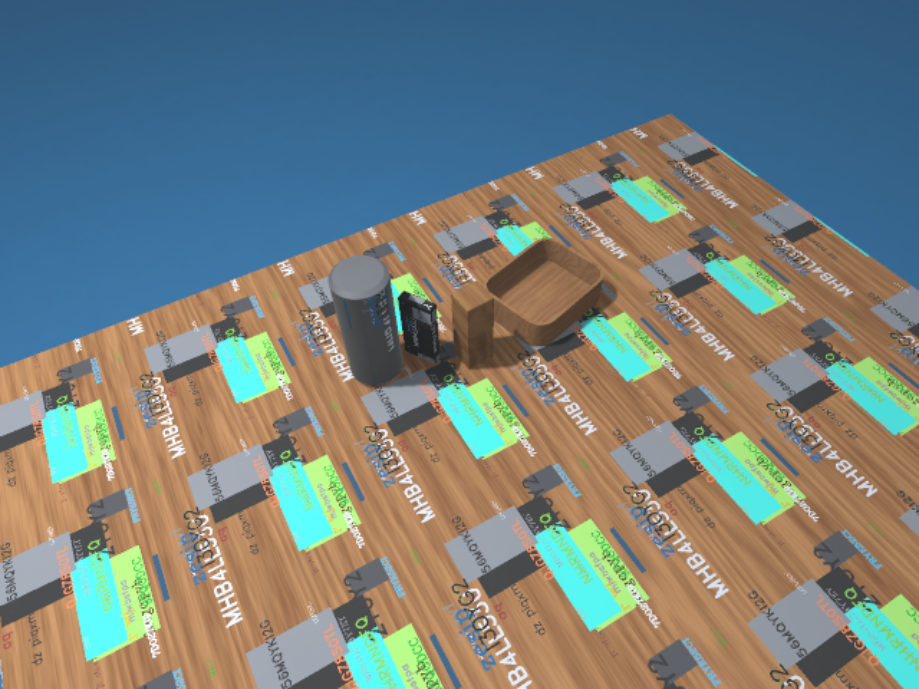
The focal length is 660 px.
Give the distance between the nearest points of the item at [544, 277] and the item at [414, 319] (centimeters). 7.5 centimeters
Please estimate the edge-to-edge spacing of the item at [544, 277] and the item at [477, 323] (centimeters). 3.1 centimeters
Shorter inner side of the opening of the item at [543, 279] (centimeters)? 8.4 centimeters
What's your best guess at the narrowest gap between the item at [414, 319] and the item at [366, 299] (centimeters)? 0.7 centimeters
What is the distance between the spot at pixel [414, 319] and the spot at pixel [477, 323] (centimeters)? 6.2 centimeters
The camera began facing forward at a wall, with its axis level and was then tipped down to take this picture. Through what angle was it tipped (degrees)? 51°
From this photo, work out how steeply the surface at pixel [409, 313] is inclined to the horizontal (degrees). 90°
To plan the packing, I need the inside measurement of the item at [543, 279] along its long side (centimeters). 10.6 centimeters
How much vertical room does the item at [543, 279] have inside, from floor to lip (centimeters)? 3.1 centimeters
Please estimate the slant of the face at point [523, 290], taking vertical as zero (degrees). 90°
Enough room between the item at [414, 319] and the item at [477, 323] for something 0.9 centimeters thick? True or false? true
